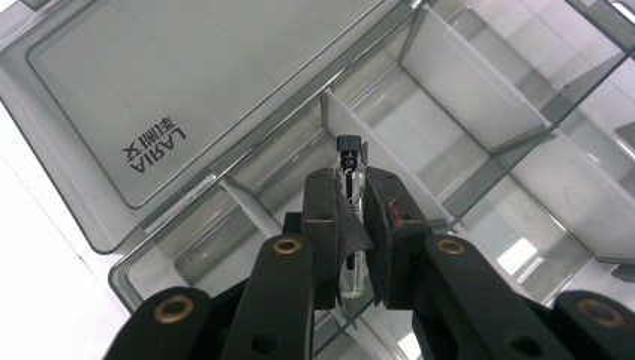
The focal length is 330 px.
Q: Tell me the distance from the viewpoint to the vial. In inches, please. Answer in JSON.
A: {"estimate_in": 4.5}
